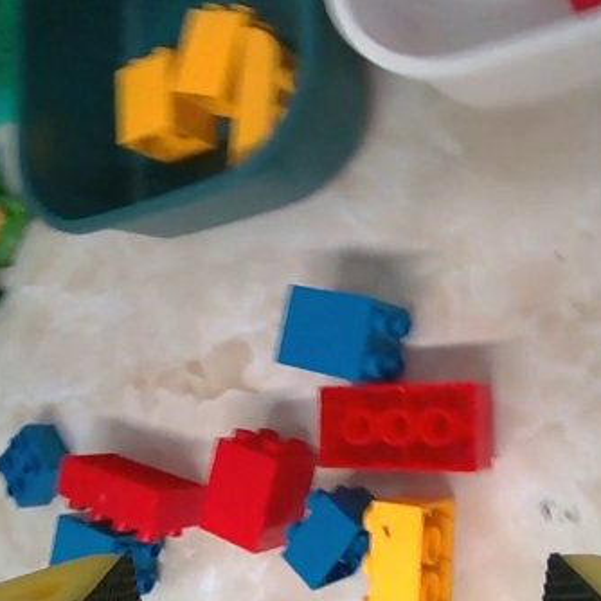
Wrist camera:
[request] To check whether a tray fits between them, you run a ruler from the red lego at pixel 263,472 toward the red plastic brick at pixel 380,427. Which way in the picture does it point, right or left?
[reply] Right.
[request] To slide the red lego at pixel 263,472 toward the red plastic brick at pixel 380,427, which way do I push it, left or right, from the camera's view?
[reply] Right.
